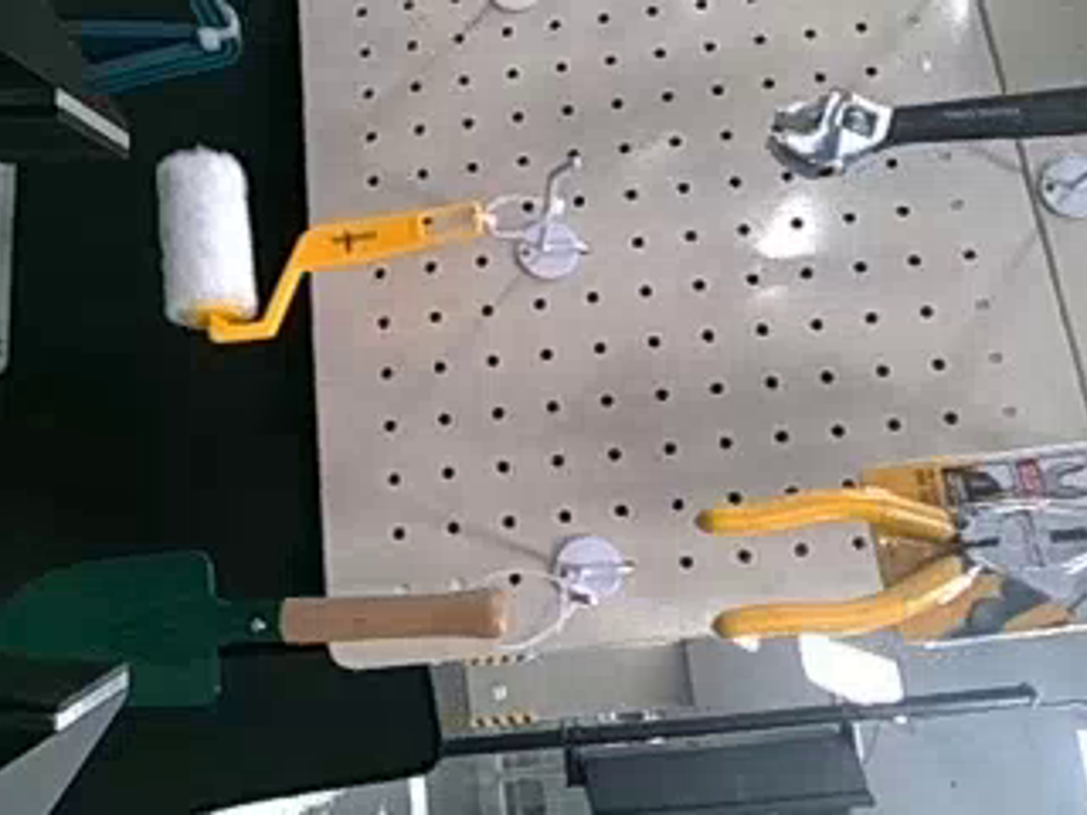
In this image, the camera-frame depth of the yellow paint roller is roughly 34.6 cm.
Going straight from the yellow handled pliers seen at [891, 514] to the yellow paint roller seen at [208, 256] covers 31.5 cm.
